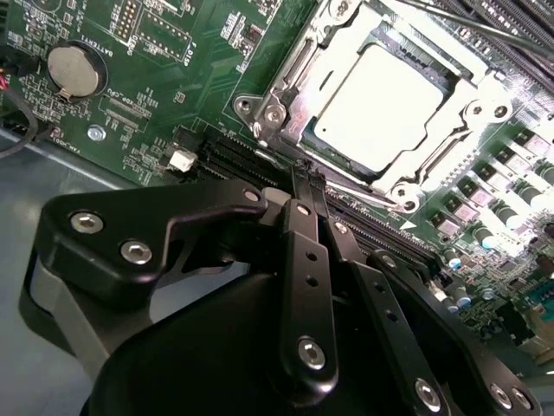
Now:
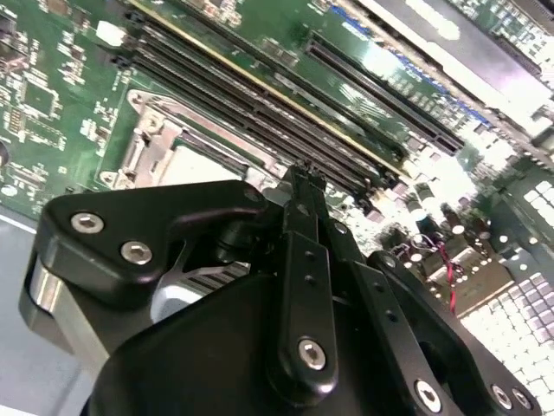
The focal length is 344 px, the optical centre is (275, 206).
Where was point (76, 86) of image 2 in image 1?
out of view
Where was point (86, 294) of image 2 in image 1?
on the gripper
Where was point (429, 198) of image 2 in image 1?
out of view
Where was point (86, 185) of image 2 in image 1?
[209, 120]
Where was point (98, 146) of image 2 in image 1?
[241, 57]
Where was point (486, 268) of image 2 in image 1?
out of view
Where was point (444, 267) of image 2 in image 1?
out of view
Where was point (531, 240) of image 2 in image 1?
out of view
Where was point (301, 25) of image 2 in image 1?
out of view
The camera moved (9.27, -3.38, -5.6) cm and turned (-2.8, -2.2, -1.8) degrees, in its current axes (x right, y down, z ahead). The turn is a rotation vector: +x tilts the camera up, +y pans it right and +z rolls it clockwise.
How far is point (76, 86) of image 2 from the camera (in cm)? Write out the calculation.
Same point in image 1: out of view, so can't triangulate
Estimated depth ≈ 17.2 cm
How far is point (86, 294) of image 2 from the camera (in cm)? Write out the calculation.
Same point in image 1: it moves with the camera, so can't triangulate
Estimated depth ≈ 7.0 cm
